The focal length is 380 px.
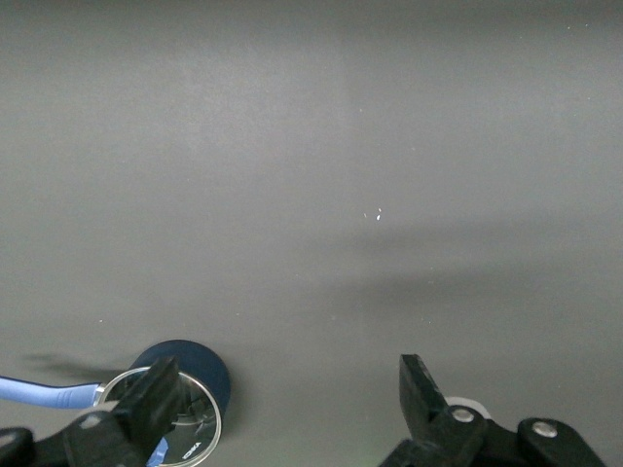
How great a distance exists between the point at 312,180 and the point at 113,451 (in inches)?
18.06

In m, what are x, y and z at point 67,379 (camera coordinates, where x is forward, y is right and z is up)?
(0.594, -0.392, -0.226)

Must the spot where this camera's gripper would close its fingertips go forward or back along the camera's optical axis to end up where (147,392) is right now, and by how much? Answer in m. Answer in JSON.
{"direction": "back", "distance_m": 0.042}

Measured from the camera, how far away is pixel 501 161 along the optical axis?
518 mm

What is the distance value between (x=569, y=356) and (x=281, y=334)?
1.487 feet

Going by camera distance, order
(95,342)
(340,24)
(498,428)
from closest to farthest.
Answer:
(498,428) → (340,24) → (95,342)

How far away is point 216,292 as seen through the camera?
562mm

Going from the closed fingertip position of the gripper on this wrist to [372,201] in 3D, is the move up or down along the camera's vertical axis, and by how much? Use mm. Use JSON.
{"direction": "up", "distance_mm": 113}

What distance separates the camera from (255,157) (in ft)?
1.697

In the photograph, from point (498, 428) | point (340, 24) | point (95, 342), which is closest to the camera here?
point (498, 428)

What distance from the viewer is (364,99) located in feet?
1.641

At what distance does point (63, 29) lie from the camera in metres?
0.480

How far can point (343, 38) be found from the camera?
19.02 inches

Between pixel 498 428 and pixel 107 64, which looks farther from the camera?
pixel 107 64

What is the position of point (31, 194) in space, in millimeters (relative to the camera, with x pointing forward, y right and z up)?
(528, -400, 62)

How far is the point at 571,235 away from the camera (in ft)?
1.781

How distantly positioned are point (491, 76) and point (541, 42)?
0.074 metres

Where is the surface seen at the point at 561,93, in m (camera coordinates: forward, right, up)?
(0.498, 0.329, 0.192)

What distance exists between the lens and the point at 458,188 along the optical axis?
0.527 m

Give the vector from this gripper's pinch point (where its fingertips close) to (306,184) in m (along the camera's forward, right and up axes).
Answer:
(0.362, -0.001, 0.136)

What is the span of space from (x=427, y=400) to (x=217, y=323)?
49.9 cm

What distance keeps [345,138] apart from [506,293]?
1.094 feet

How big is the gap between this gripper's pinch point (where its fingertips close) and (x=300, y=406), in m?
0.489

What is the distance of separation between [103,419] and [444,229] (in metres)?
0.503

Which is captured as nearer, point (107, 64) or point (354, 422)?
point (107, 64)

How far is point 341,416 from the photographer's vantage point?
2.004 ft
